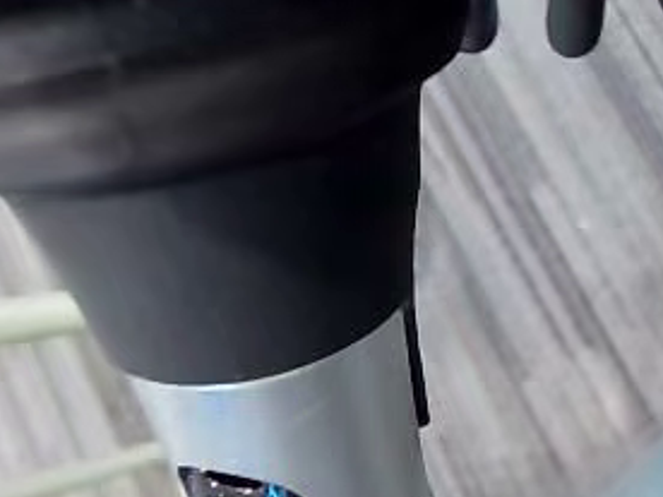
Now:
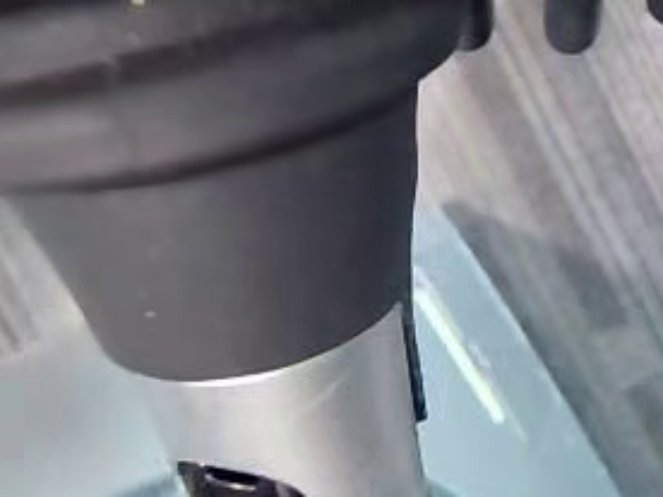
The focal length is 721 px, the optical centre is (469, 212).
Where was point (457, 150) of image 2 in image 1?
out of view
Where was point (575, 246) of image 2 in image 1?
out of view
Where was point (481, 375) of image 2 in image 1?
out of view
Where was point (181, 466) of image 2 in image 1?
on the gripper
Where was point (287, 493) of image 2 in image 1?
on the gripper
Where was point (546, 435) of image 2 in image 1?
out of view
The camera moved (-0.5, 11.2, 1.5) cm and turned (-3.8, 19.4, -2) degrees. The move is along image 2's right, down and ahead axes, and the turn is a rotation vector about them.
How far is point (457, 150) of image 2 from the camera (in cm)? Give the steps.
In image 1: out of view, so can't triangulate
Depth by eye ≈ 54.2 cm
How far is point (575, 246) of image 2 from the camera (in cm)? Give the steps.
In image 1: out of view, so can't triangulate
Depth by eye ≈ 53.6 cm
